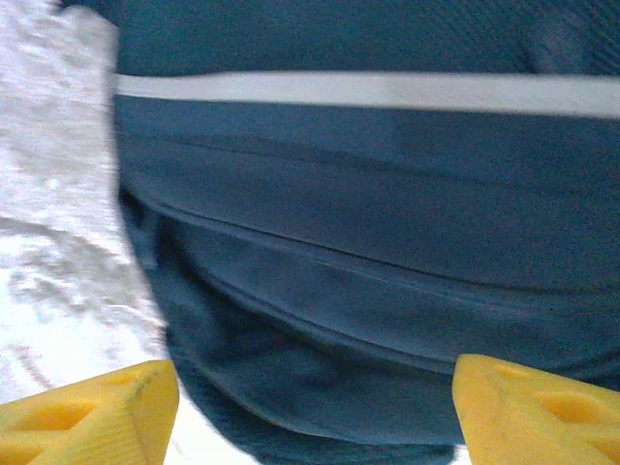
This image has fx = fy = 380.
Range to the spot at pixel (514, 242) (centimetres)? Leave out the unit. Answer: 11.6
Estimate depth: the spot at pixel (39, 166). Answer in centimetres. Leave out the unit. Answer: 32.0
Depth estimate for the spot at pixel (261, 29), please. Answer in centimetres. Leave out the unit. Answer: 14.4
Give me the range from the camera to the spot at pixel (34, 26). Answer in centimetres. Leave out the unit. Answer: 32.0
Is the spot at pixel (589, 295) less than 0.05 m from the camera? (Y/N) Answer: N
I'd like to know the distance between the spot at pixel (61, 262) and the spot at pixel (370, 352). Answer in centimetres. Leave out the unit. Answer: 27.9
